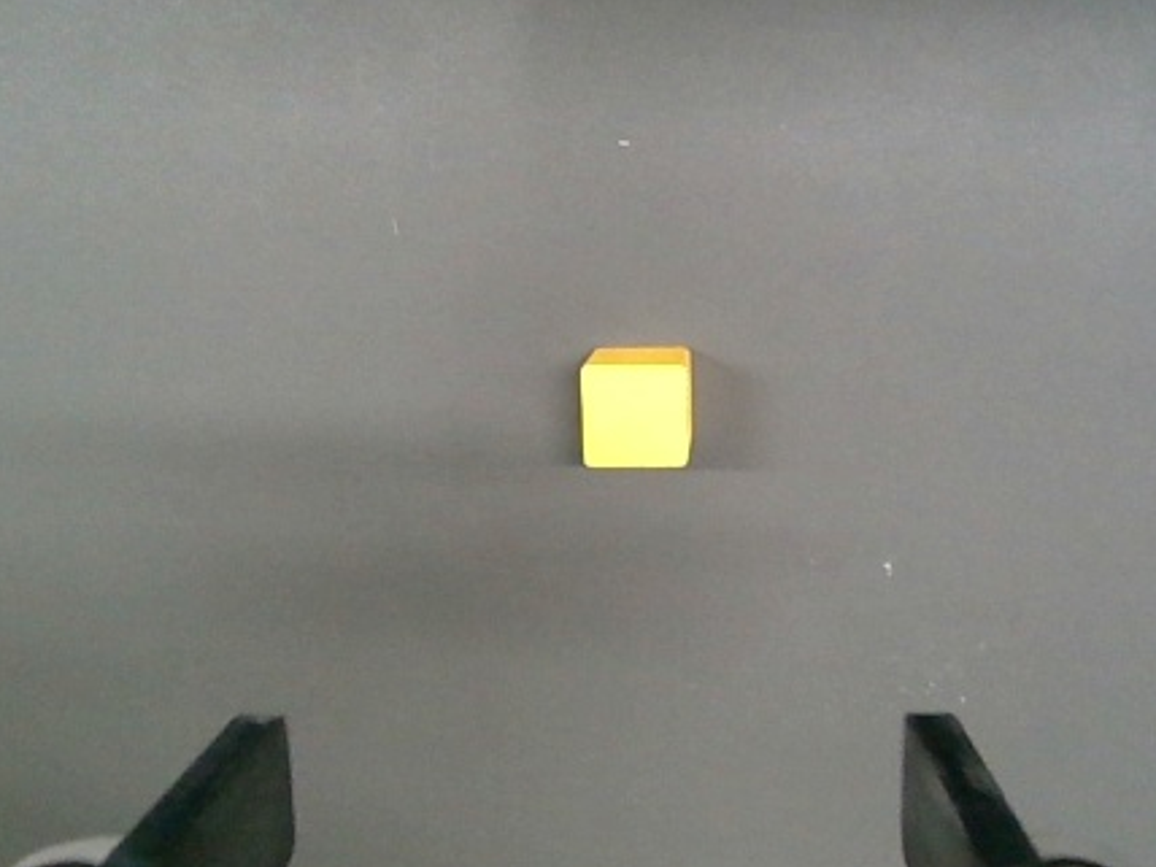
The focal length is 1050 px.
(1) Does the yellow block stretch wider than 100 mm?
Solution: no
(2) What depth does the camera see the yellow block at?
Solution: approximately 490 mm
